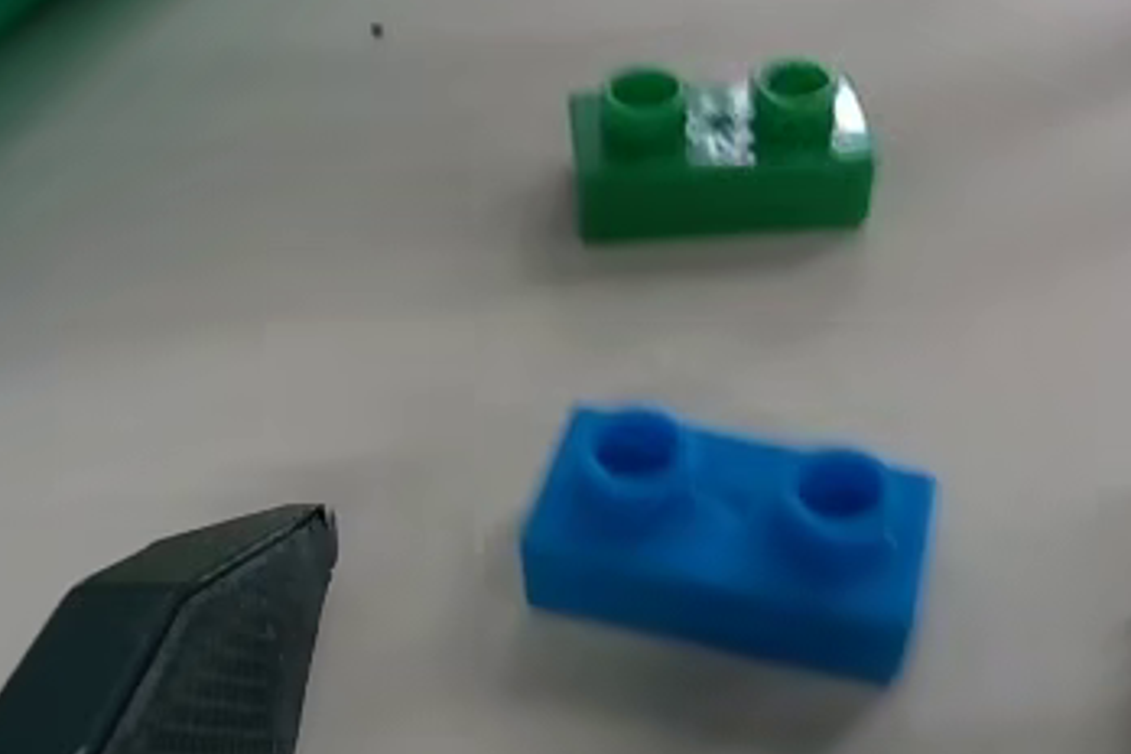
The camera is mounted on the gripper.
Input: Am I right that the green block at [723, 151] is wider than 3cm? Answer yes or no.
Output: No.
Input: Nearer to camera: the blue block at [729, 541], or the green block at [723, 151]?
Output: The blue block.
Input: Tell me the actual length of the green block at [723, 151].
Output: 3.2cm.
